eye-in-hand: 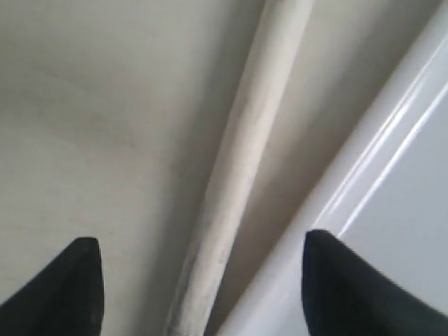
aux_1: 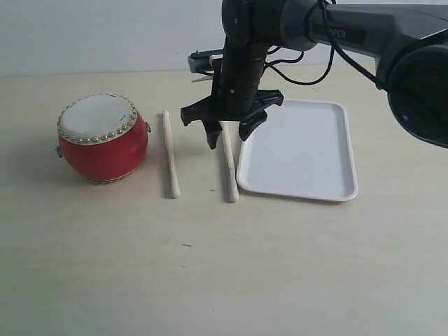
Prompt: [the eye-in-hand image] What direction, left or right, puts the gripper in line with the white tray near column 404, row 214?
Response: right

